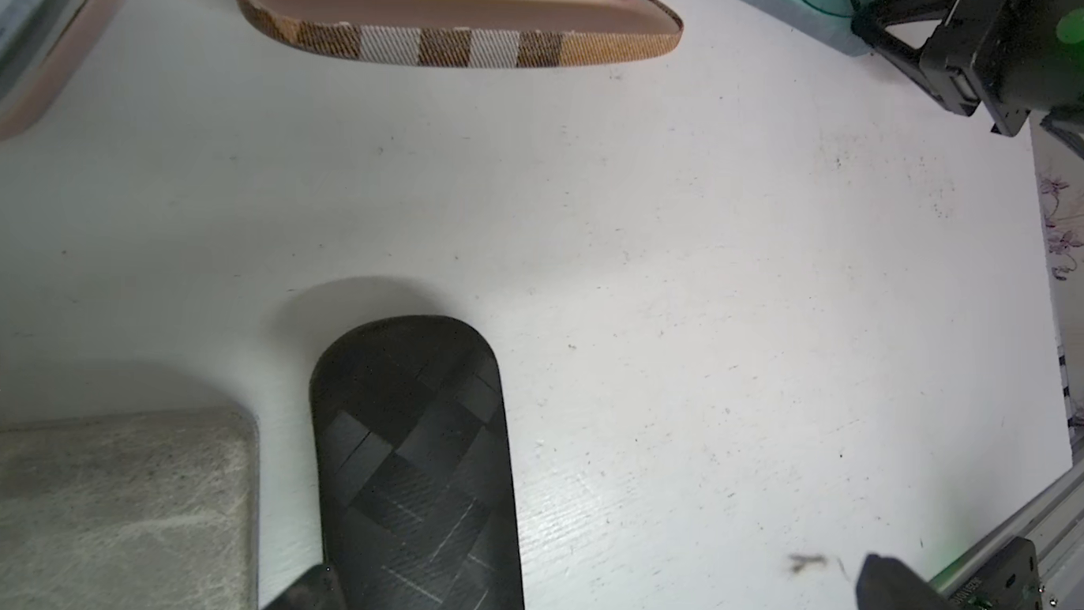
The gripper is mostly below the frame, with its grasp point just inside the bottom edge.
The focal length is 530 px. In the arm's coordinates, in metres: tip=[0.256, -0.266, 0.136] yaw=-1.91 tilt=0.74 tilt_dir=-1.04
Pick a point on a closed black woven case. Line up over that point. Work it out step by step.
Closed black woven case: at (416, 518)
Spot straight below the gripper: (468, 470)
Error right in the image ≈ -0.016 m
Error up in the image ≈ -0.012 m
Image right, in the arm's axes = (cos(yaw), sin(yaw)) = (cos(-1.91), sin(-1.91)) = (-0.333, -0.943)
Image up, in the arm's axes = (-sin(yaw), cos(yaw)) = (0.943, -0.333)
Move = error right × image right + error up × image up = -0.016 × (-0.333, -0.943) + (-0.012) × (0.943, -0.333) = (-0.006, 0.019) m
Goal = tip + move = (0.256, -0.266) + (-0.006, 0.019) = (0.250, -0.247) m
Length of the move = √((-0.006)² + 0.019²) = 0.01992 m
Lined up before moving (within 0.02 m)? 0.01992 < 0.02, so yes
